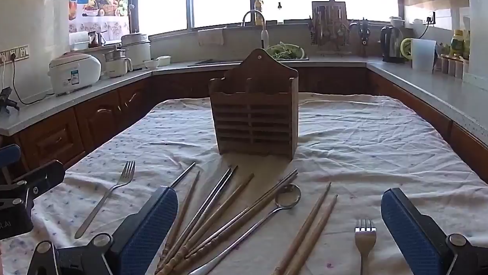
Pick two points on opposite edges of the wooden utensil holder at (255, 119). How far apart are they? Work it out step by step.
Physical span ≈ 19.4 cm
Edges: (253, 49), (253, 155)
Apparent span = 155 - 49 = 106 px
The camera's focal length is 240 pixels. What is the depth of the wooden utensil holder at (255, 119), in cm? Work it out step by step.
Depth = focal length · physical span / apparent span = 240 · 19.4 / 106 = 43.9 cm
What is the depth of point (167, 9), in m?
2.087
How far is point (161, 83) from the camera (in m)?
1.527
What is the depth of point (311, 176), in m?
0.361
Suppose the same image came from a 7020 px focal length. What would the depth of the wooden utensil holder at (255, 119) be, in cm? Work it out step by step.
Depth = focal length · physical span / apparent span = 7020 · 19.4 / 106 = 1284.8 cm
